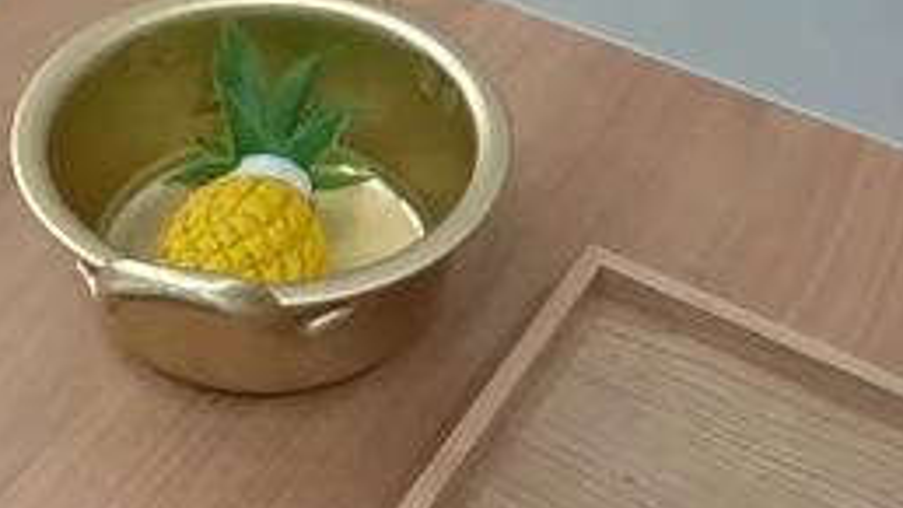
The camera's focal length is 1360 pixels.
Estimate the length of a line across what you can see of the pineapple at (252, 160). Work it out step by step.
Real span ≈ 5.5 cm
Opposite edges: (200, 145), (334, 184)
Span in pixels = √((334 - 200)² + (184 - 145)²) = 140 px
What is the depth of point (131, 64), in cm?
50.2
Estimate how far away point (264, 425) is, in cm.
45.7
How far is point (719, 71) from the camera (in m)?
0.596
